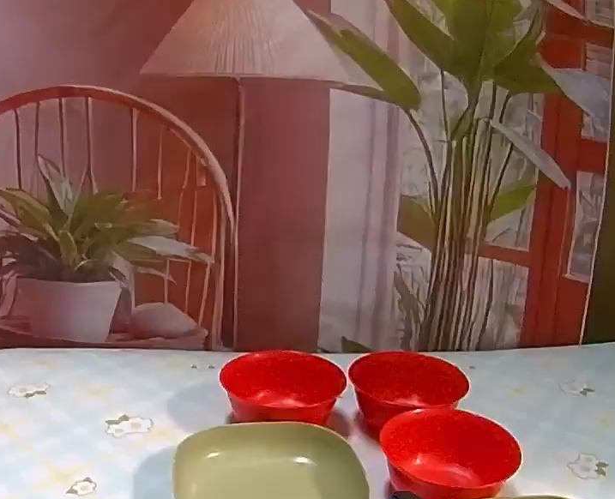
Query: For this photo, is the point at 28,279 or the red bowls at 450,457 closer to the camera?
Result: the red bowls at 450,457
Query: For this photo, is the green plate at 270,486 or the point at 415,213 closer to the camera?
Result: the green plate at 270,486
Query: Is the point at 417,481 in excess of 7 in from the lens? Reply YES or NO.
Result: YES
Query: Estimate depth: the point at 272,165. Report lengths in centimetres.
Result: 77.3 cm
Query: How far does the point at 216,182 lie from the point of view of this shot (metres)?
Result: 0.773 m
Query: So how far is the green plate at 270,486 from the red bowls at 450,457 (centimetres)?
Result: 15.8 cm
